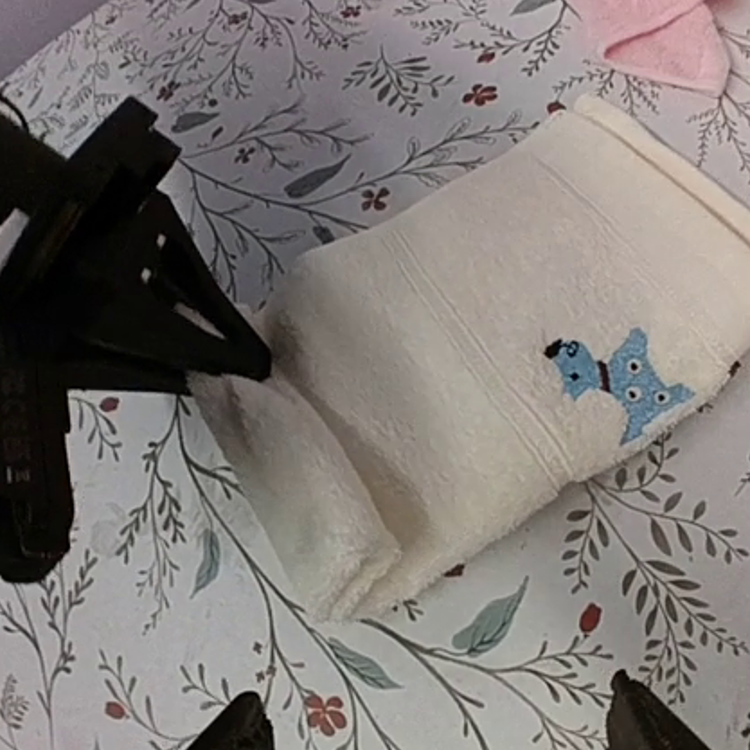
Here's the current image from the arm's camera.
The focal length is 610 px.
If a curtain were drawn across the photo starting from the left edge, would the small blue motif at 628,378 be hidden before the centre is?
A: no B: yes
A
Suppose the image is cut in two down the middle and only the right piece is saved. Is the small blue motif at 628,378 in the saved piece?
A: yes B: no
A
